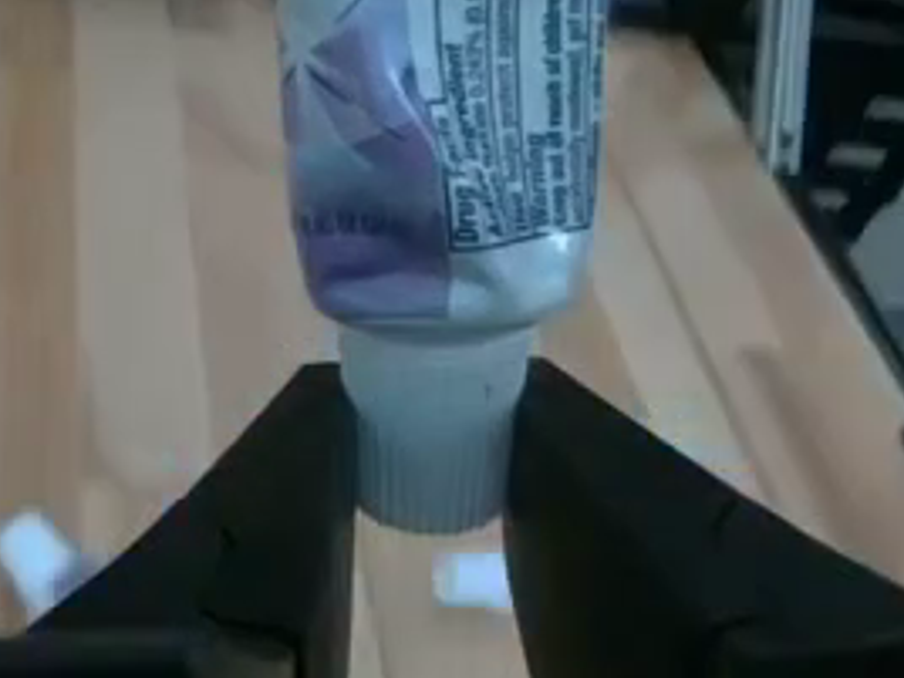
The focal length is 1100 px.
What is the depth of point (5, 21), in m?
0.483
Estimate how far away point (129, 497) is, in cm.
34.3
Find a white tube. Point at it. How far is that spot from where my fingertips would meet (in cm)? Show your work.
Where the fingertips would meet: pixel (432, 391), depth ≈ 11.0 cm
White tube: pixel (450, 21), depth ≈ 8.3 cm
Forward = object depth − fingertip depth = 8.3 − 11.0 = -2.7 cm
Right of the fingertips ≈ -0.1 cm
Down from the fingertips ≈ -3.3 cm
Total distance = √(forward² + right² + down²) = √((-2.7)² + (-0.1)² + (-3.3)²) = 4.3 cm
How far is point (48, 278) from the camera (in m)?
0.393
